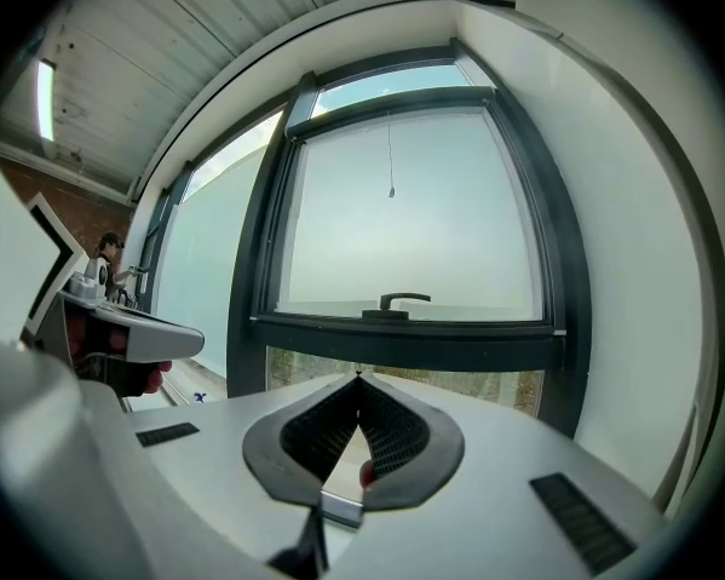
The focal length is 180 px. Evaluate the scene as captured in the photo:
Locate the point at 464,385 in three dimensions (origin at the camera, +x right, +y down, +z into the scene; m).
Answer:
(0.262, 0.248, 0.412)

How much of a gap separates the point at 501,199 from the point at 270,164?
0.805m

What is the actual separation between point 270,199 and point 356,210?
0.324 metres

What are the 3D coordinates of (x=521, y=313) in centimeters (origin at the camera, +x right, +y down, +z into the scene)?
(39.0, 6.0, 37.0)

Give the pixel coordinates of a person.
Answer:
(109, 253)

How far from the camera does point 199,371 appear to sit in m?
0.783

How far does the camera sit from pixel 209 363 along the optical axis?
72.3 cm

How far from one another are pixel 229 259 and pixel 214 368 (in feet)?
1.750

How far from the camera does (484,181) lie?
17.15 inches

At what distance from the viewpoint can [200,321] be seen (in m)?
0.781

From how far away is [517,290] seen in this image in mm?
381

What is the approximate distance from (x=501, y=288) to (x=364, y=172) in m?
0.555

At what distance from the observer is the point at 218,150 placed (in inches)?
43.88

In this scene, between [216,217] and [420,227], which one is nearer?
[420,227]

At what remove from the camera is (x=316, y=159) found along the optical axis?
0.649 meters

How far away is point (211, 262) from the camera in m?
0.789

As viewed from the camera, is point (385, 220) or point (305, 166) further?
point (305, 166)
